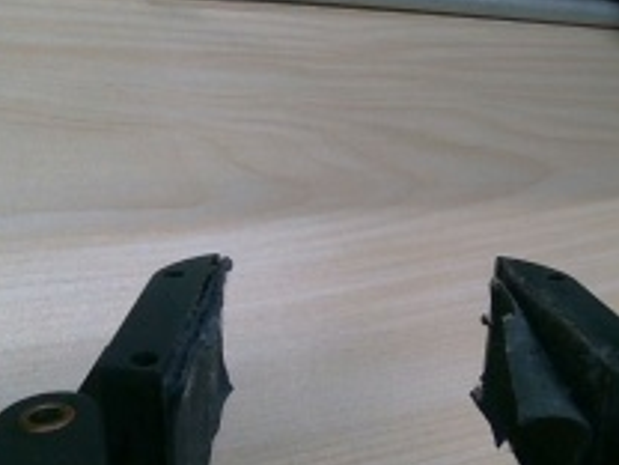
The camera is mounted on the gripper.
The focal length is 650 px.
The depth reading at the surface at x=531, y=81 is 26.0 cm.
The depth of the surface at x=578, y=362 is 7.8 cm.
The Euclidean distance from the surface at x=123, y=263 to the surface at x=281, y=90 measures 8.4 cm.
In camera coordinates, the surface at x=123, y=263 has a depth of 15.6 cm.
